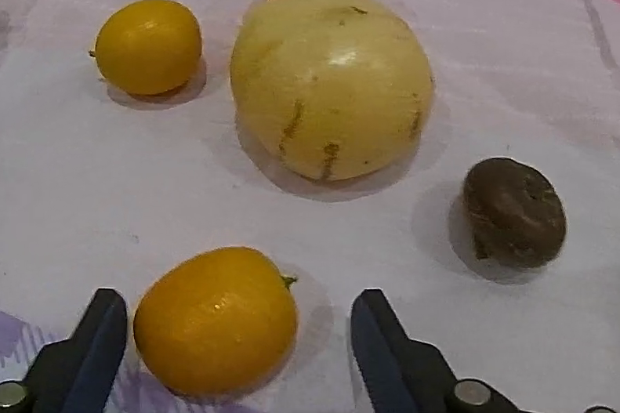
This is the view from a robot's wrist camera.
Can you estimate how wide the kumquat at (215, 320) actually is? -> 1.5 in
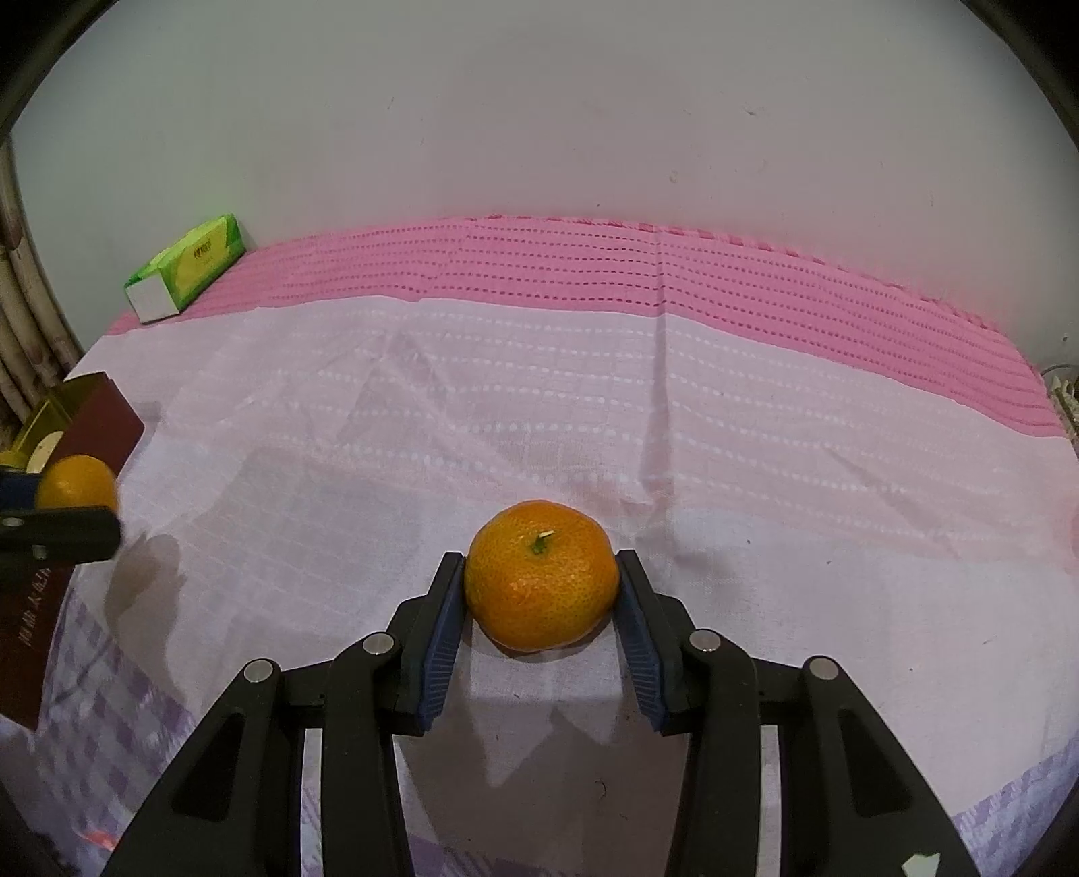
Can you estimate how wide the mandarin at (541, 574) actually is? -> 1.5 in
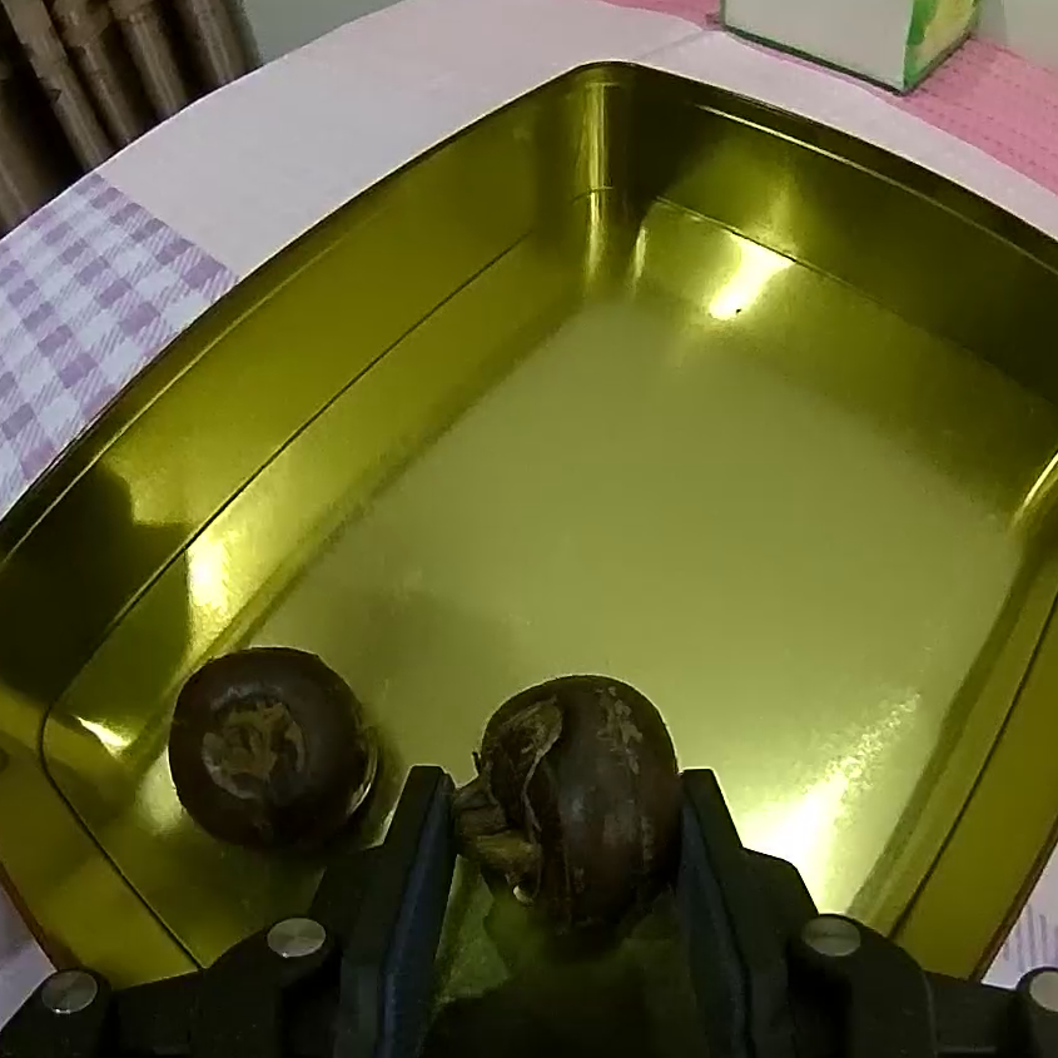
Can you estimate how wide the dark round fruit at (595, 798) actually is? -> 1.3 in
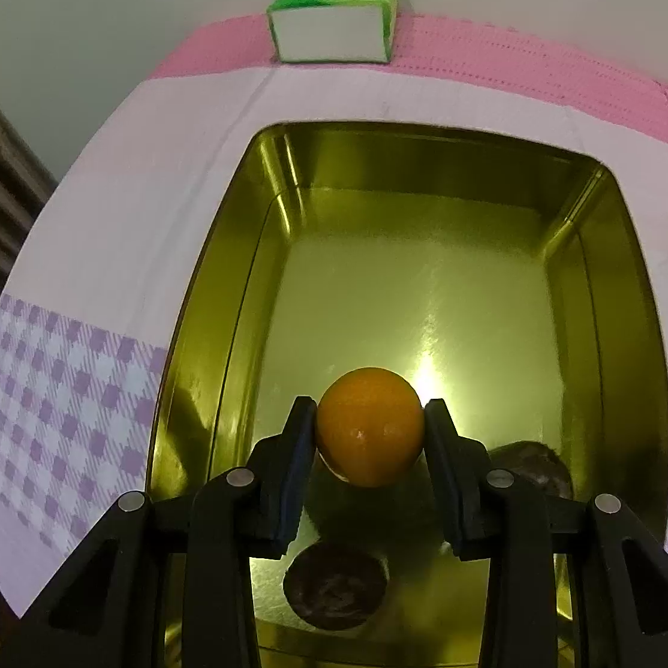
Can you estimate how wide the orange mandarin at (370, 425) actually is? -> 1.3 in
